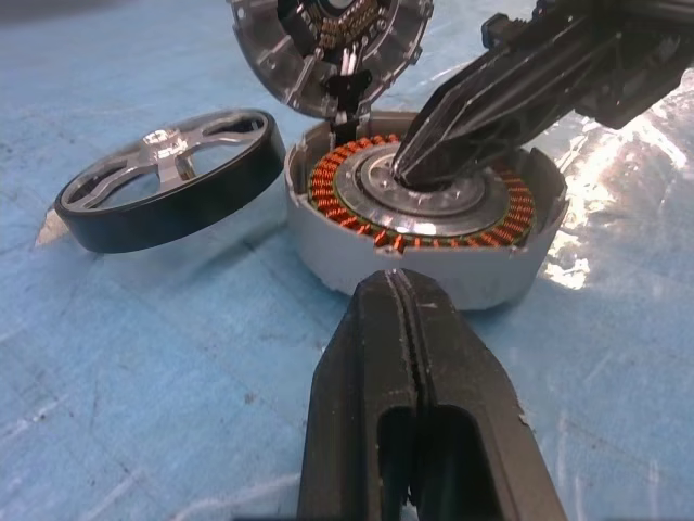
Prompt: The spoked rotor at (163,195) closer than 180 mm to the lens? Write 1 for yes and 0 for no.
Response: 1

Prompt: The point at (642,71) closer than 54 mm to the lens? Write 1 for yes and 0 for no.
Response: 0

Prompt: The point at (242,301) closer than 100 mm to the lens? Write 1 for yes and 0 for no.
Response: 0

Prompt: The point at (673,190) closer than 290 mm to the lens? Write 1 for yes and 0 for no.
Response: 1

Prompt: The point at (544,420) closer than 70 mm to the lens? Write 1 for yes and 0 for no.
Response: 0

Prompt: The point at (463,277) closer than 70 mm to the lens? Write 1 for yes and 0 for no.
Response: 0

